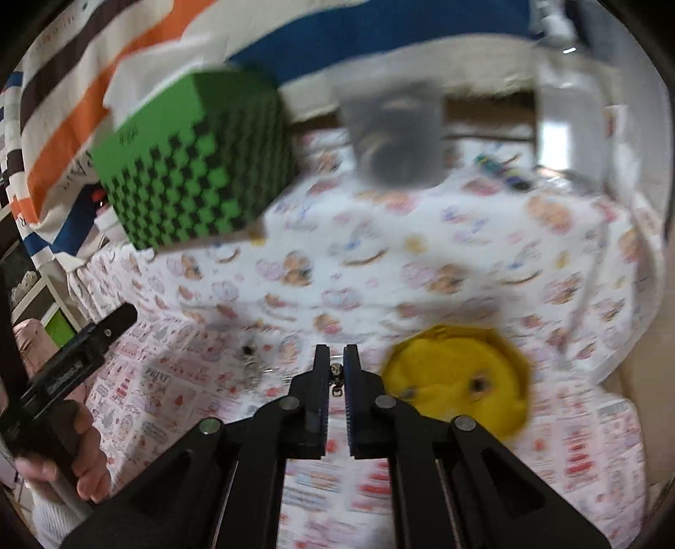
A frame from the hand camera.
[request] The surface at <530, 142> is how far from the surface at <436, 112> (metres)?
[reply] 0.147 m
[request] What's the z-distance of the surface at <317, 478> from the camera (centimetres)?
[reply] 15.5 cm
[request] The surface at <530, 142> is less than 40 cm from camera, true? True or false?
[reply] True
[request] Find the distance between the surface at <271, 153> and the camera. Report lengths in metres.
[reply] 0.217 m
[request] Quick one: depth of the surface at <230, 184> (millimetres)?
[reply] 164 mm
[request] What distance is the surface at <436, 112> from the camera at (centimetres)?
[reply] 14.7 cm
